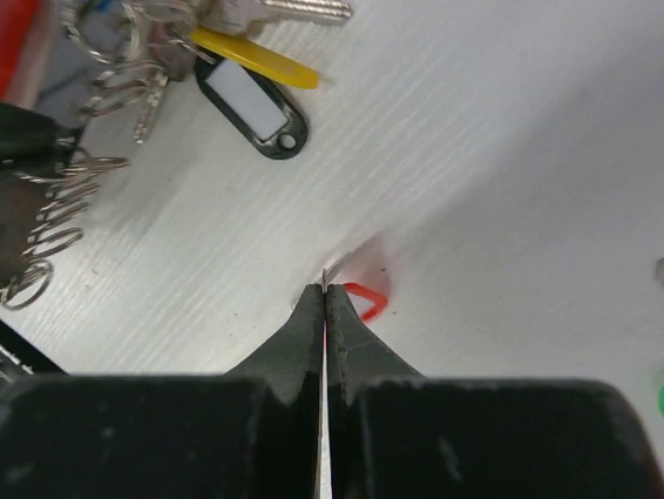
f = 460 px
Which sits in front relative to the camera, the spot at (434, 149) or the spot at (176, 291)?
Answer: spot at (434, 149)
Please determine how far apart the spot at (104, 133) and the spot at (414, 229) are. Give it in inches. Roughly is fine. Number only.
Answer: 5
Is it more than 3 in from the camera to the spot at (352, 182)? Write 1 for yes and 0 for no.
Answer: 1
